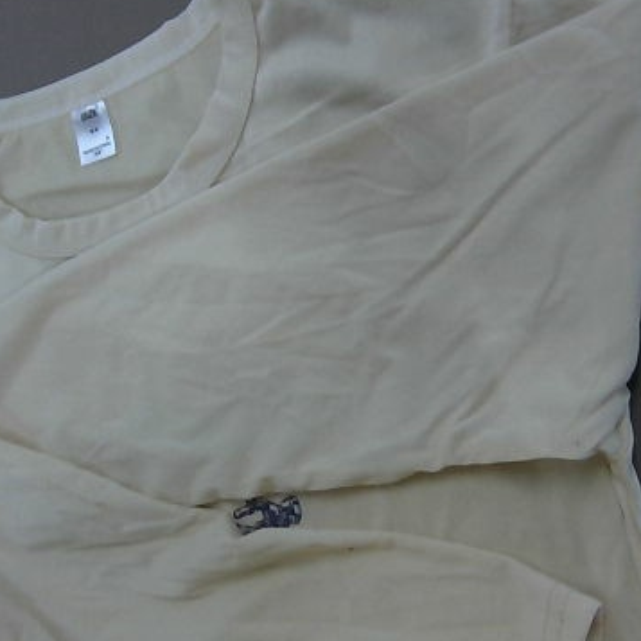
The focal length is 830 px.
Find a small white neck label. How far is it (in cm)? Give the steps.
Location: (92, 117)
Edges: (88, 105), (99, 161)
Apparent size = √((99 - 88)² + (161 - 105)²) = 57 px
Physical size ≈ 2.6 cm
Distance from the camera = focal length · physical size / apparent size = 830 · 2.6 / 57 = 37.9 cm
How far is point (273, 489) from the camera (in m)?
0.354
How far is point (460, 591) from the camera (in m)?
0.329
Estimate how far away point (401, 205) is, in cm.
32.7
